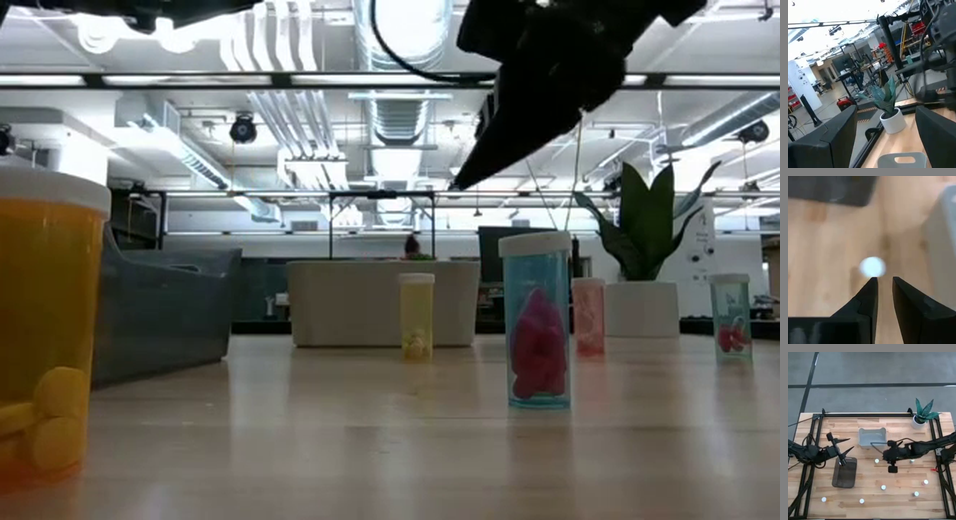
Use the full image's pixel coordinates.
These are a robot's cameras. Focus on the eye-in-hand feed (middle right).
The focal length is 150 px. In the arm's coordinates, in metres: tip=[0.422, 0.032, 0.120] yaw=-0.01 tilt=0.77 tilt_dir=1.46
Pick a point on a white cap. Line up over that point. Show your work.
White cap: pixel (872, 267)
Spot straight below the gripper: (872, 304)
Gap right in the picture ≈ -0.006 m
Gap up in the picture ≈ 0.035 m
Picture right, in the arm's axes = (cos(yaw), sin(yaw)) = (cos(-0.01), sin(-0.01)) = (1.000, -0.010)
Picture up, in the arm's axes = (-sin(yaw), cos(yaw)) = (0.010, 1.000)
Move = gap right * picture right + gap up * picture up = -0.006 * (1.000, -0.010) + 0.035 * (0.010, 1.000) = (-0.006, 0.035) m
Goal = tip + move = (0.422, 0.032) + (-0.006, 0.035) = (0.416, 0.067) m
Distance to move = sqrt((-0.006)^2 + 0.035^2) = 0.036 m
Lined up before moving (within 0.02 m)? 0.036 >= 0.02, so no
